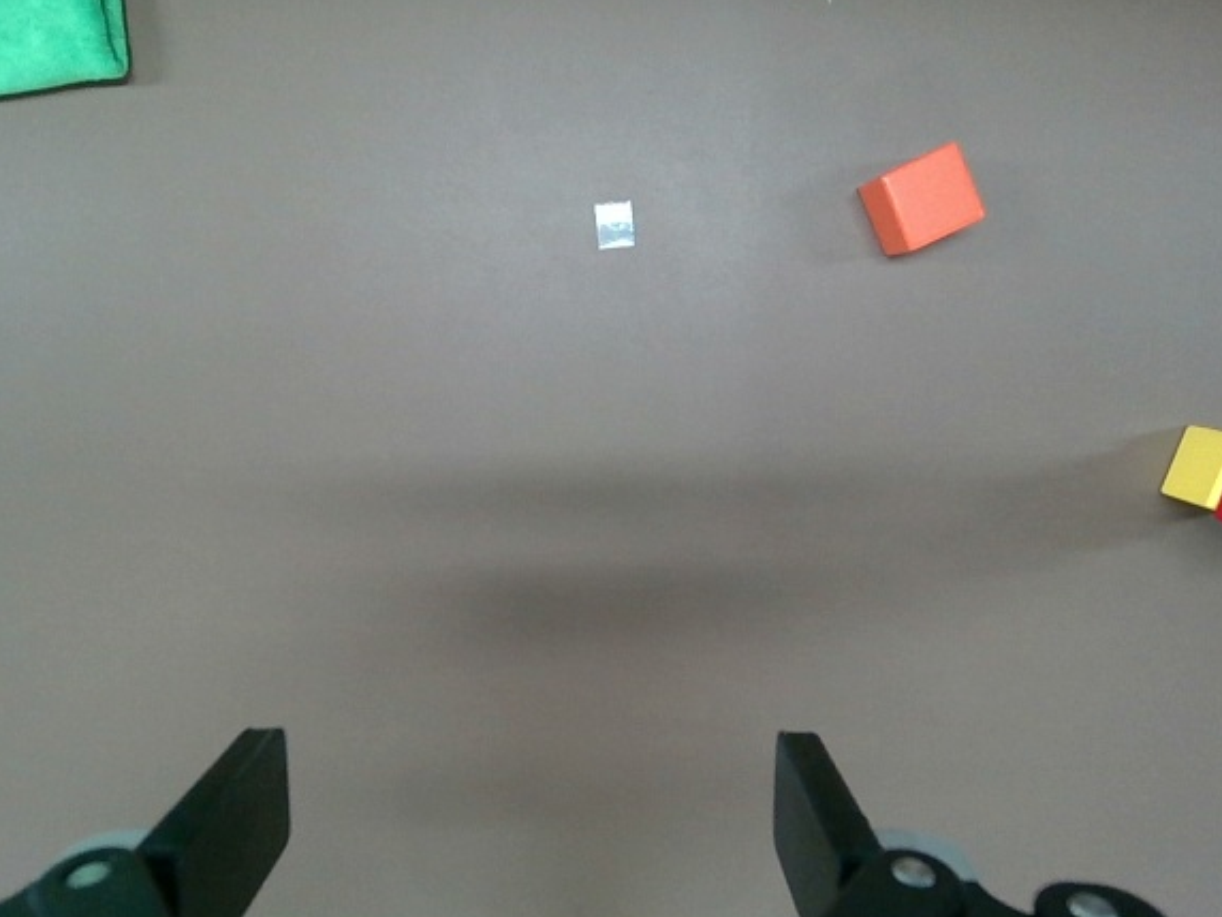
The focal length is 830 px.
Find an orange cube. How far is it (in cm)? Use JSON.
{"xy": [923, 201], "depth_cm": 50.8}
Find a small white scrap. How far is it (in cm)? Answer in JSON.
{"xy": [614, 219], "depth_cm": 54.7}
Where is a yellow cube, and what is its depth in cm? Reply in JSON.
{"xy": [1208, 454], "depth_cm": 53.3}
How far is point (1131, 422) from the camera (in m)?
0.558
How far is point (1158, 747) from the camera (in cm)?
59.3
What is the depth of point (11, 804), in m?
0.634
